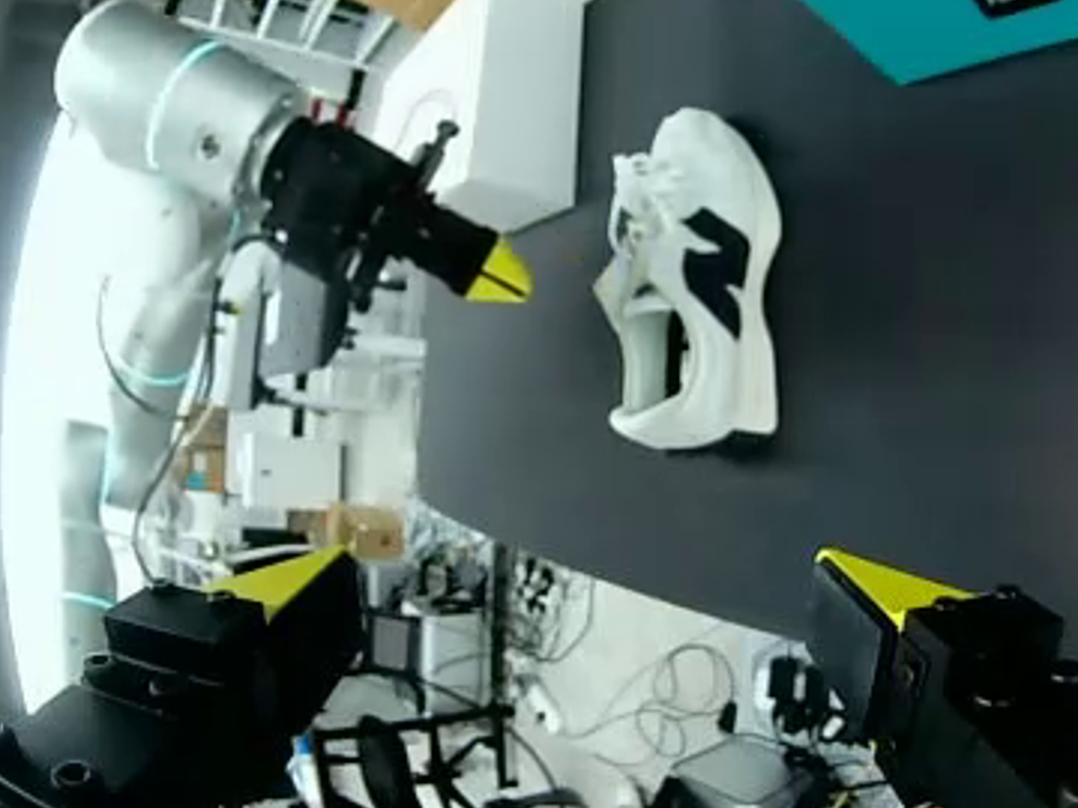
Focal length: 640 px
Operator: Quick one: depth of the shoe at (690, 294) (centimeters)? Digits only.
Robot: 44.5
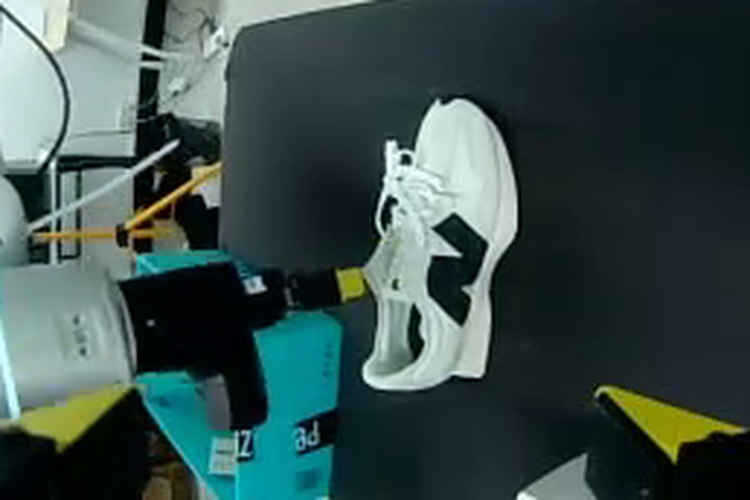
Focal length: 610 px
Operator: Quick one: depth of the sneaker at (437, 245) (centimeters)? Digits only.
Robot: 54.8
